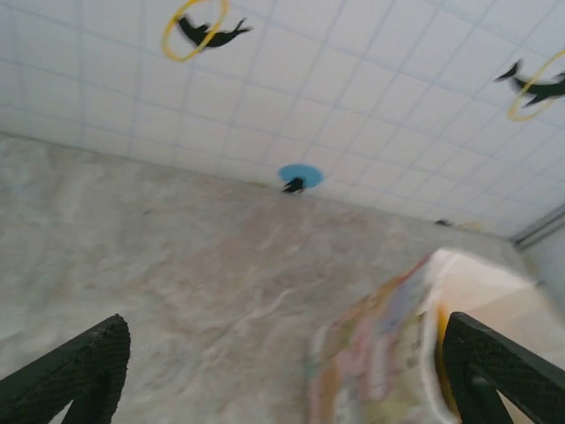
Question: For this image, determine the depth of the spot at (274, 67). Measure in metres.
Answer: 0.487 m

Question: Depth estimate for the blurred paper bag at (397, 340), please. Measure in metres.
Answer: 0.270 m

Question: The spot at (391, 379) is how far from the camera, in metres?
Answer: 0.261 m

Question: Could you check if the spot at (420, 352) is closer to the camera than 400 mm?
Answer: Yes

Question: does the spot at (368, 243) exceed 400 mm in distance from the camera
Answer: Yes

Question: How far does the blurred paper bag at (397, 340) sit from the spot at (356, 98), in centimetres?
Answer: 38.7 cm

